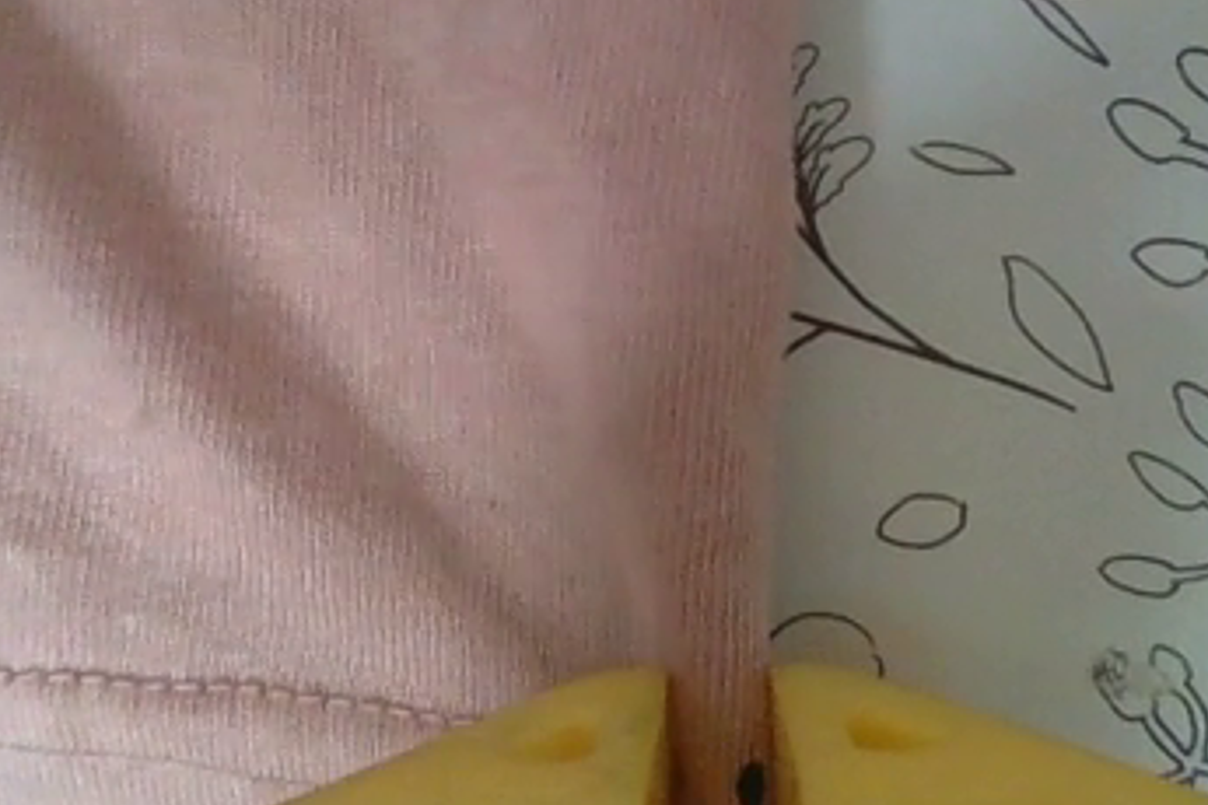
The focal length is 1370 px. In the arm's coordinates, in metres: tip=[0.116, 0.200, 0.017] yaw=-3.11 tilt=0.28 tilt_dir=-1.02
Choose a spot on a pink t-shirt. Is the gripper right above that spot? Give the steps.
Pink t-shirt: at (169, 71)
Going straight down, the gripper lands at: (721, 729)
Offset right in the picture ≈ -0.040 m
Offset up in the picture ≈ 0.045 m
Picture right, in the arm's axes = (cos(yaw), sin(yaw)) = (cos(-3.11), sin(-3.11)) = (-1.000, -0.032)
Picture up, in the arm's axes = (-sin(yaw), cos(yaw)) = (0.032, -1.000)
Move = offset right * picture right + offset up * picture up = -0.040 * (-1.000, -0.032) + 0.045 * (0.032, -1.000) = (0.041, -0.044) m
New position = tip + move = (0.116, 0.200) + (0.041, -0.044) = (0.157, 0.156) m
Distance to move = sqrt(0.041^2 + (-0.044)^2) = 0.060 m
Lined up (within 0.02 m)? 0.060 >= 0.02, so no
